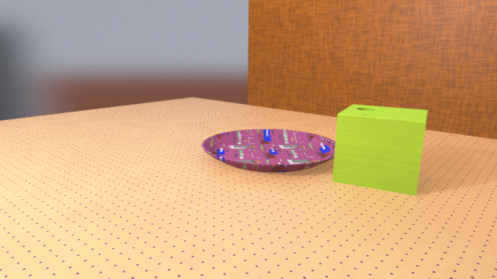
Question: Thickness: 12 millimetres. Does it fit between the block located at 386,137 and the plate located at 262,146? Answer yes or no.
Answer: No.

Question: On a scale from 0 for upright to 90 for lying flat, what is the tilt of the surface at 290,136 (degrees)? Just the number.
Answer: 53

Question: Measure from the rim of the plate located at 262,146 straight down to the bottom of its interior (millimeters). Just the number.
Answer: 11

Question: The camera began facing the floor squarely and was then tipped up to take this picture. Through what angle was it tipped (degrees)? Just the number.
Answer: 76

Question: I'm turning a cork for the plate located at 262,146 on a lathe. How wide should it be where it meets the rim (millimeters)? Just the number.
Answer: 156

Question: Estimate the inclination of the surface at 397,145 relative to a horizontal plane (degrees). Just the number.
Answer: 90

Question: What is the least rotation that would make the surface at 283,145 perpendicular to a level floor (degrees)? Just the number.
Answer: 90

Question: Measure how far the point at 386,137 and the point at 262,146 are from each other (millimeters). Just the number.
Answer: 175

